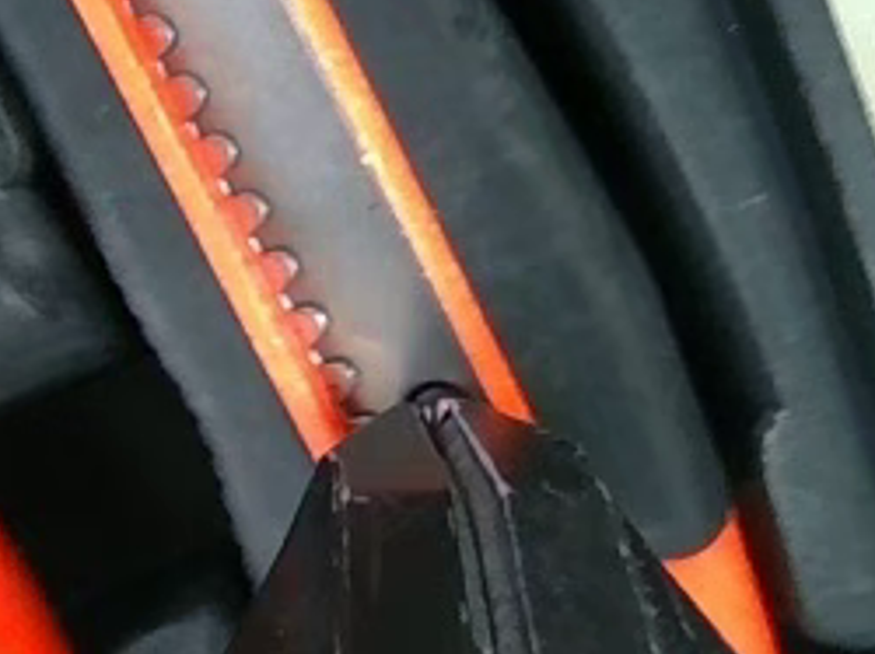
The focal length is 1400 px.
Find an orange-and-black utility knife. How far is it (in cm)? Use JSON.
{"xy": [337, 187], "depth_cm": 9.6}
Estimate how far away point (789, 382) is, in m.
0.095
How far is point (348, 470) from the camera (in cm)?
8.9
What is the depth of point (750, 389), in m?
0.096
